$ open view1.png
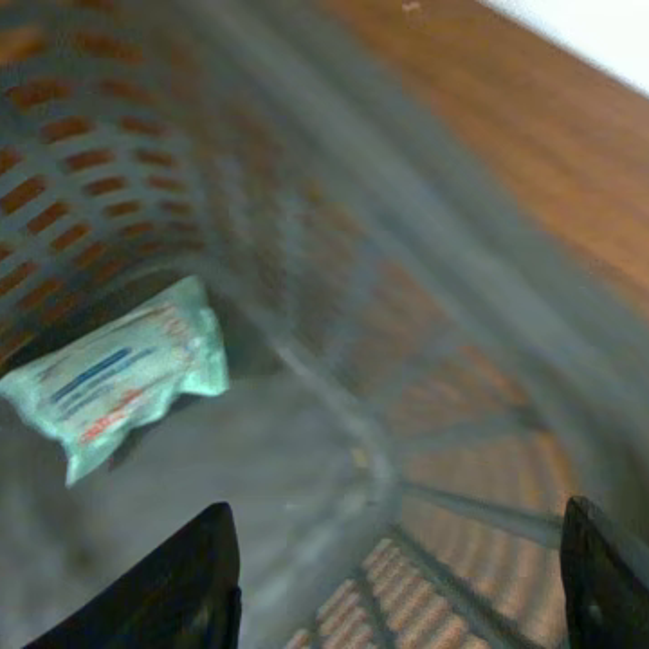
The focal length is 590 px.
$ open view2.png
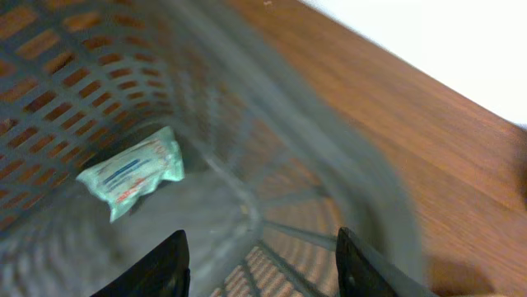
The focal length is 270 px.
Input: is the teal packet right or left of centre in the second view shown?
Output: left
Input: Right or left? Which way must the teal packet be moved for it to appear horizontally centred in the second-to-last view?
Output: right
